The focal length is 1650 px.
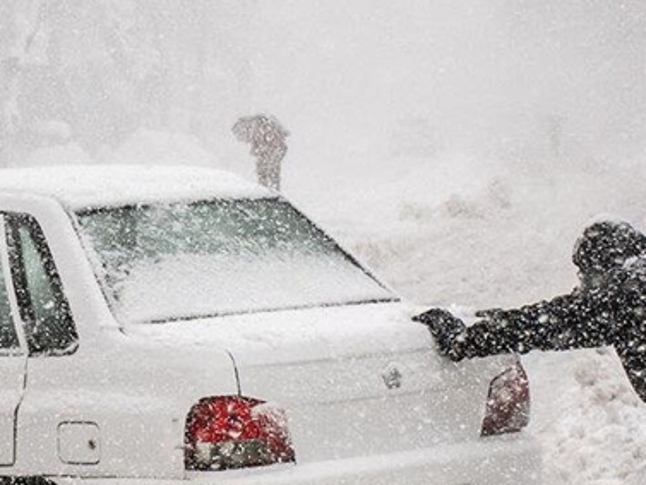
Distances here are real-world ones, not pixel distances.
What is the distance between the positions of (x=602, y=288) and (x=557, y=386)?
5163 millimetres

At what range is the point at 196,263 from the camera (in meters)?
5.73

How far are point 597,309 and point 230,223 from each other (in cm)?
138

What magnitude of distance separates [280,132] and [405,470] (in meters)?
17.0

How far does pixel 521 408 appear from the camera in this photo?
19.0 ft

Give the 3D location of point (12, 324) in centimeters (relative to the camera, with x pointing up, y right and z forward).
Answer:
(-28, -104, 550)

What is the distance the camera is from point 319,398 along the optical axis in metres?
5.12

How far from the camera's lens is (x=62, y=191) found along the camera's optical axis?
231 inches

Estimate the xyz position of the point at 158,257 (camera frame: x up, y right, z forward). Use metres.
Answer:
(-0.05, -0.57, 5.67)

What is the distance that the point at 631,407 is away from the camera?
31.8ft

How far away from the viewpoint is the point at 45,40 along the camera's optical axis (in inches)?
1894

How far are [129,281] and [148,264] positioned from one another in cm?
15

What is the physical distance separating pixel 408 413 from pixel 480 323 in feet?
1.42

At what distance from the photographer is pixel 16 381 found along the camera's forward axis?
17.6 ft

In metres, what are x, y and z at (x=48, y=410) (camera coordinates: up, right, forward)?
(-0.54, -0.87, 5.23)

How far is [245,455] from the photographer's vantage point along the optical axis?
16.4 ft

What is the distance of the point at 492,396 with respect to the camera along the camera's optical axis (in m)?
5.65
